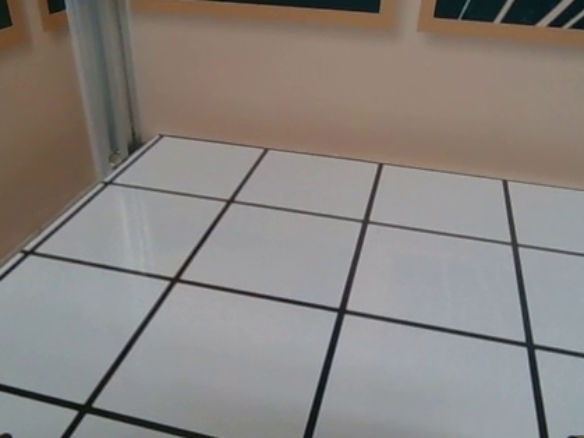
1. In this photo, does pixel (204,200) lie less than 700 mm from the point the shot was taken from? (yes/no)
yes
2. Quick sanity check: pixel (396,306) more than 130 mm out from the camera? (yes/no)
yes
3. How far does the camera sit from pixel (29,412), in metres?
0.236 m
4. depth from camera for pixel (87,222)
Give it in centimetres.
37.8 cm
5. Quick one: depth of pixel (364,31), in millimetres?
454 mm
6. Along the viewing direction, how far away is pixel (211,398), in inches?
9.7 in
